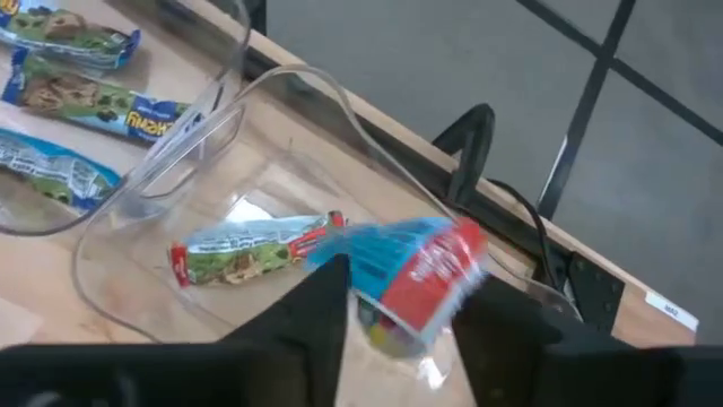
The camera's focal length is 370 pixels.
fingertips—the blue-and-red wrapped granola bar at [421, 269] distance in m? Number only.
0.020
